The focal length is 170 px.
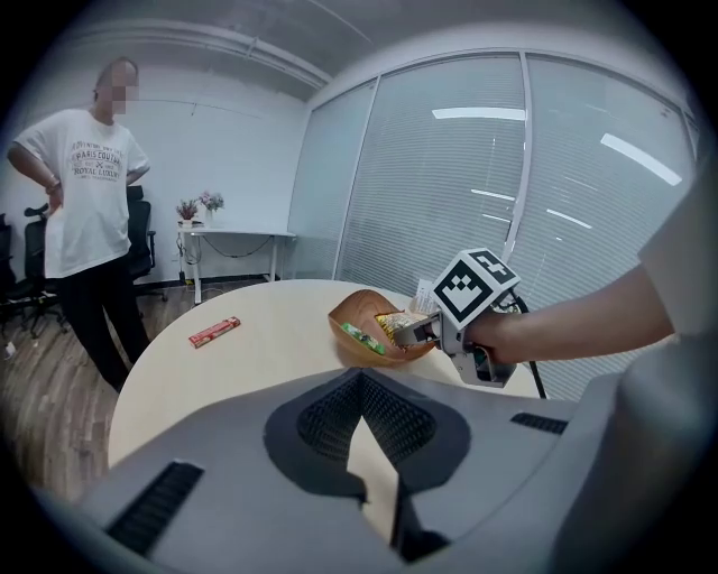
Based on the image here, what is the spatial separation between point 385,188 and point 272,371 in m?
1.151

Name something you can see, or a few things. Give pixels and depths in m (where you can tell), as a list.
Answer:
- green packet (360,335)
- red bar (213,331): 0.278 m
- white T-shirt (84,190)

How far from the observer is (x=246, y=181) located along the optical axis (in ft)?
4.999

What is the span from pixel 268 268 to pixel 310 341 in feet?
6.971

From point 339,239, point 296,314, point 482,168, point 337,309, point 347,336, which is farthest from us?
point 339,239

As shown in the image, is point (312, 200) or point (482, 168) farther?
point (312, 200)

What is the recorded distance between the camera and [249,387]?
215mm

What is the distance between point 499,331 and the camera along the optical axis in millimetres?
147

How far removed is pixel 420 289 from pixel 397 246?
0.459m

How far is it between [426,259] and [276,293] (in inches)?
30.20

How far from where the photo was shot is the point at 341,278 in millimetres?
1397

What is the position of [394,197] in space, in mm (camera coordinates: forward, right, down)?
(988, 223, -565)

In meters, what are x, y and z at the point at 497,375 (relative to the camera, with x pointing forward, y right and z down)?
(0.160, 0.170, 0.109)

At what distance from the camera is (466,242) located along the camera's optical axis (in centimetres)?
74.5

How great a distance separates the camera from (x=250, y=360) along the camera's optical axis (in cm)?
26.3

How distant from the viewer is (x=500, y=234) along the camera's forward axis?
0.629 meters

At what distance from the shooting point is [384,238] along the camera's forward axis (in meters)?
1.074

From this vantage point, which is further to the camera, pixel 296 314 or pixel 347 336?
pixel 296 314
